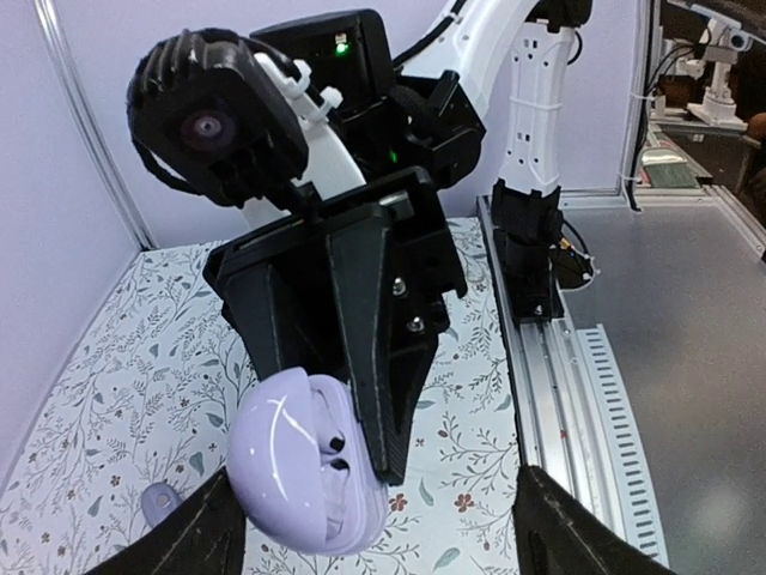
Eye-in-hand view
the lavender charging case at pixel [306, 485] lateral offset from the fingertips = 0.6 in to the left
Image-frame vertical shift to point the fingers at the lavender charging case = up
